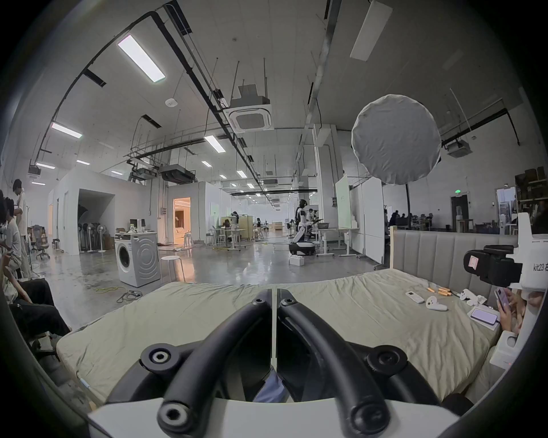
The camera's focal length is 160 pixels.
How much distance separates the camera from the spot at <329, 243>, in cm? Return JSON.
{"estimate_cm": 572.0}
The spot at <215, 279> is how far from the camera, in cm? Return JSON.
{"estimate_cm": 273.8}
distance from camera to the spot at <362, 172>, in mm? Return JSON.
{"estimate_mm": 6130}
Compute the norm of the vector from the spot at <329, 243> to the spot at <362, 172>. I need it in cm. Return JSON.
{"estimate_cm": 340.2}
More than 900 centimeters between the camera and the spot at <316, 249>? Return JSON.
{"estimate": false}
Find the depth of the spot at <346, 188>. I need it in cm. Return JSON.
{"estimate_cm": 413.2}
